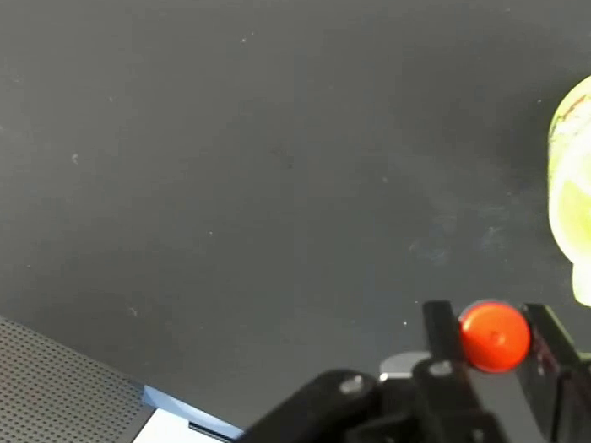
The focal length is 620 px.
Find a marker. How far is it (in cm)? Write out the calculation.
Location: (495, 339)
Edges: (495, 301), (495, 373)
Apparent size = 373 - 301 = 72 px
Real size ≈ 1.8 cm
Depth = focal length * real size / apparent size = 620 * 1.8 / 72 = 15.5 cm
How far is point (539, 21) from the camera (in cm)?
34.4
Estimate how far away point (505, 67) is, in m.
0.361
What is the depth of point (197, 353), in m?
0.550
